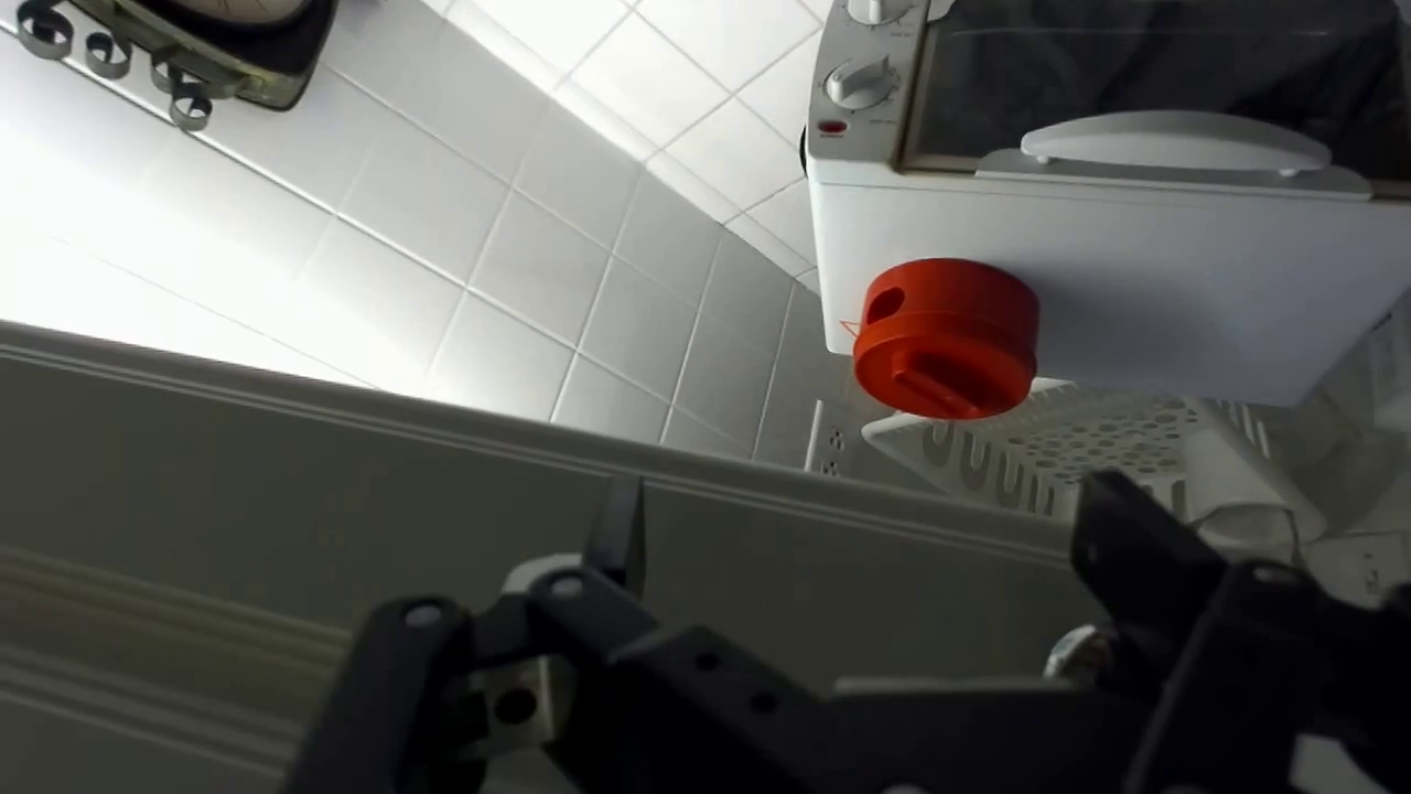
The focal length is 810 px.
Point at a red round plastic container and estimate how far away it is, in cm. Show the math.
Pixel: (948, 338)
Endpoints: (859, 333), (1035, 344)
Apparent size = √((1035 - 859)² + (344 - 333)²) = 176 px
True size ≈ 11.1 cm
Depth = focal length · true size / apparent size = 810 · 11.1 / 176 = 51.1 cm
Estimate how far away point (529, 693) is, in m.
0.12
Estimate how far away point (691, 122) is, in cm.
76.4
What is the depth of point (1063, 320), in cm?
54.9
